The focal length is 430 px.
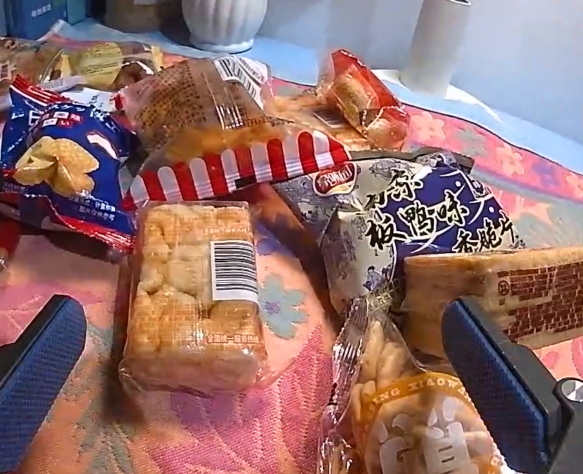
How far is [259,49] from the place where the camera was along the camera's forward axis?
0.45 m

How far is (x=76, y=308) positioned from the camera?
104 mm

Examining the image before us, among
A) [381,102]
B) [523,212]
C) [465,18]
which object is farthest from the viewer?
[465,18]

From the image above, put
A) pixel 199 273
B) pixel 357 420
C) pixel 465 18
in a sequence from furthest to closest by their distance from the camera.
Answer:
pixel 465 18 → pixel 199 273 → pixel 357 420

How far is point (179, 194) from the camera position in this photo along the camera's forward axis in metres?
0.20

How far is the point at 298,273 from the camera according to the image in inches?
8.11

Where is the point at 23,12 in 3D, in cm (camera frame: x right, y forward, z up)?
(-30.0, 35.2, 24.2)

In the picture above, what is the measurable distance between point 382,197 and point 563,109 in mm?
383

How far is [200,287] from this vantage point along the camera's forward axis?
5.81 inches

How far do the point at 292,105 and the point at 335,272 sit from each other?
0.13m

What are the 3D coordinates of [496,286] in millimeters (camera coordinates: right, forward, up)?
(67, 128, -18)

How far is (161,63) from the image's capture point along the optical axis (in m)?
0.32

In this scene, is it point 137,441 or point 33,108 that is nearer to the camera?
point 137,441

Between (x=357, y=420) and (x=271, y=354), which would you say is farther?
(x=271, y=354)

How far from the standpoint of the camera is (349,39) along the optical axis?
45.3cm

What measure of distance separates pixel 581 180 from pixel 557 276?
250 mm

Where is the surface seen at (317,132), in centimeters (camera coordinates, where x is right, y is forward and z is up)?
(1.3, 20.1, 5.0)

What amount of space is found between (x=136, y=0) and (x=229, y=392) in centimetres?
45.2

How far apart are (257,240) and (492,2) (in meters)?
0.37

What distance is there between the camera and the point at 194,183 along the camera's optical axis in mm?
195

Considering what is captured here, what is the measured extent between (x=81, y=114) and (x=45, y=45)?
6.54 inches

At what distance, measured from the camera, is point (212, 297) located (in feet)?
0.47

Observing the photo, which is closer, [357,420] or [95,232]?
[357,420]
